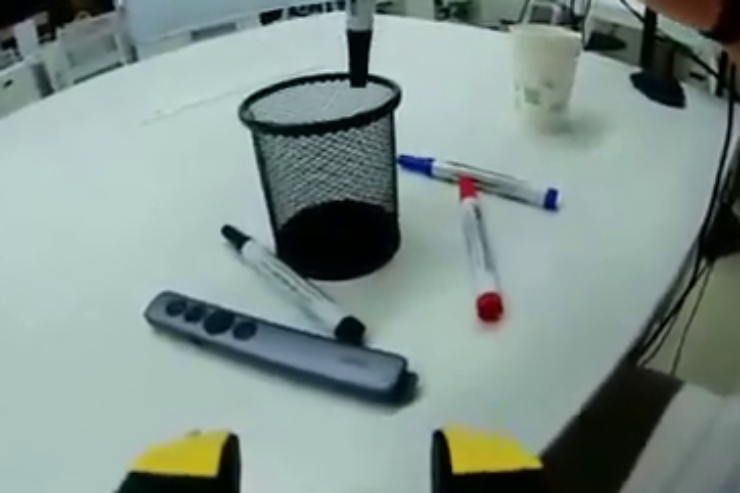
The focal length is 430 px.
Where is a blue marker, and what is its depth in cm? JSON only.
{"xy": [493, 183], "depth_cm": 30.2}
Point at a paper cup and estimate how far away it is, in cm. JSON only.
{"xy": [544, 50], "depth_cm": 33.6}
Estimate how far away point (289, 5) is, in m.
1.361
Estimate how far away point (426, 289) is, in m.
0.236
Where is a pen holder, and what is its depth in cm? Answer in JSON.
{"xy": [321, 127], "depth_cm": 19.5}
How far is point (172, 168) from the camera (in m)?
0.411
